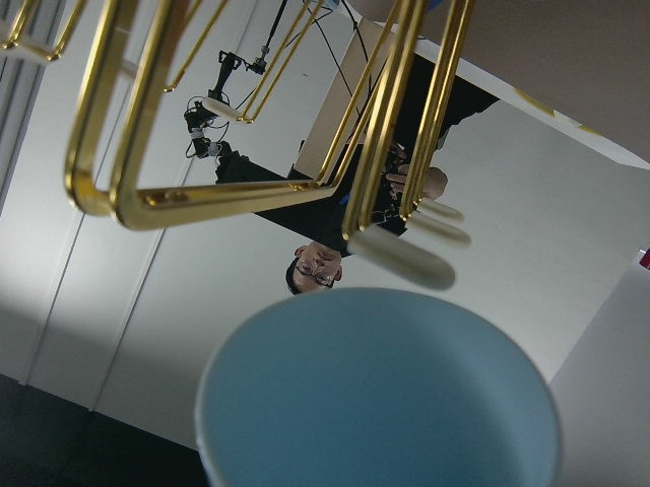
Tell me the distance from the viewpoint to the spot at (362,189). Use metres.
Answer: 0.147
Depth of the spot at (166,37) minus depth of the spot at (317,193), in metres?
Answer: -0.127
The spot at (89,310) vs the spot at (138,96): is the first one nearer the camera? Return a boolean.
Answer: False
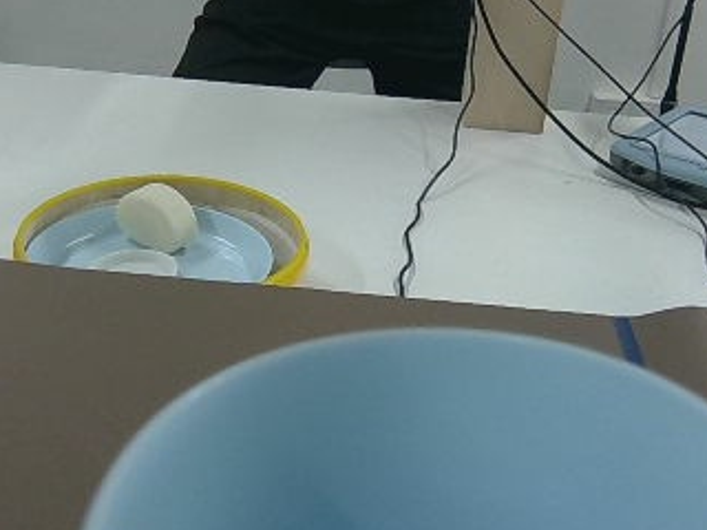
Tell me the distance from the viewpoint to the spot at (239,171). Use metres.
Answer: 1.046
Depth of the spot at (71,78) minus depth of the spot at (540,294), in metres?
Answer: 0.397
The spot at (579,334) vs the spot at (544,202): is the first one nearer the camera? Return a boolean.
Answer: True
